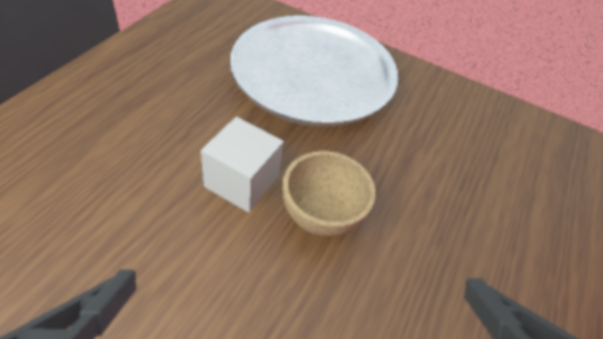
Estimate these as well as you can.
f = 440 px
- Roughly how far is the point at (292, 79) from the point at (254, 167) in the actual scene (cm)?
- 18.3cm
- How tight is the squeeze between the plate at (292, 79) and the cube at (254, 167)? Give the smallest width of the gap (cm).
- 5.2cm
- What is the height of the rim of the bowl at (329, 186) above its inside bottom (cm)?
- 3.7cm
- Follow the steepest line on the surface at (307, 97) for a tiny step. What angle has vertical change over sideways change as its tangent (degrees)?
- 0 degrees
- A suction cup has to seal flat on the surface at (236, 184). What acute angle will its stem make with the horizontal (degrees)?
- 0 degrees
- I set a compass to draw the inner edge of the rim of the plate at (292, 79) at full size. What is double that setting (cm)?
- 18.9cm
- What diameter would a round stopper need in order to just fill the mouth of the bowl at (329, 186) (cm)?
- 7.3cm
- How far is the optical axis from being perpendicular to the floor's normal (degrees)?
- 50 degrees
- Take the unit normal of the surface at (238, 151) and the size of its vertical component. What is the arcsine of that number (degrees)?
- 90 degrees
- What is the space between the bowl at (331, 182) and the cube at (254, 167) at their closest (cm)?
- 1.6cm
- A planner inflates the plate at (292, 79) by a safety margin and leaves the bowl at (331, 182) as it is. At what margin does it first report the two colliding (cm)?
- 5.4cm
